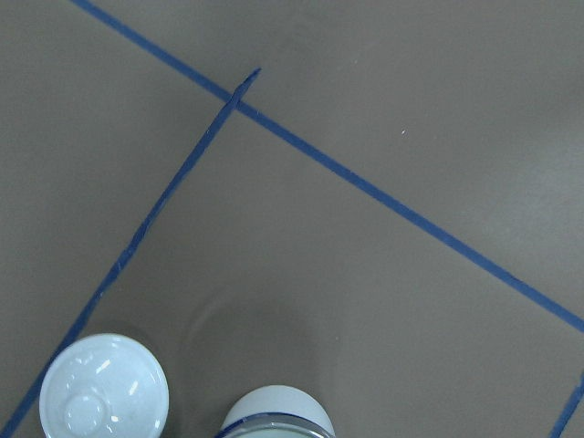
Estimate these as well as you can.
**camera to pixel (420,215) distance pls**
about 38.4 cm

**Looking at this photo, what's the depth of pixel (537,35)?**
about 40.5 cm

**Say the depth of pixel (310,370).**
about 36.8 cm

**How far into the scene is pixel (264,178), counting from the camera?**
about 38.9 cm

